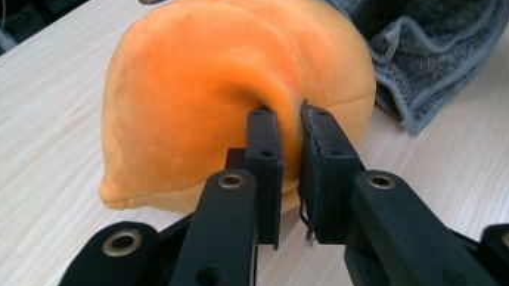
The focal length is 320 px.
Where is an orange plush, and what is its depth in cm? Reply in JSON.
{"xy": [241, 47], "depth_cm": 10.2}
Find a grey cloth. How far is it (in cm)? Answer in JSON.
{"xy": [433, 47], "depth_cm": 18.9}
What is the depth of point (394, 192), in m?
0.07
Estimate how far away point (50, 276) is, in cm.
18.4
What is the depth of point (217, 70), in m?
0.10
